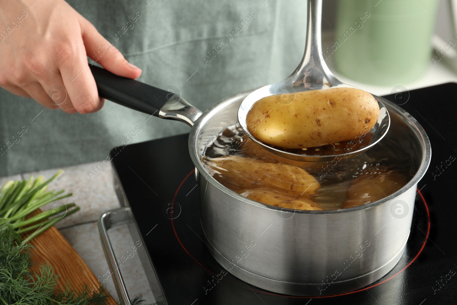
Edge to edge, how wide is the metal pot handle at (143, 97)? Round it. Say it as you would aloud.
two centimetres
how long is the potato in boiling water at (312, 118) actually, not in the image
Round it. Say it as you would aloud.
ten centimetres
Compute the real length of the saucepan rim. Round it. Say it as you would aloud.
sixteen centimetres
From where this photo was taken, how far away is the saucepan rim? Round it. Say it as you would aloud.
thirty-nine centimetres
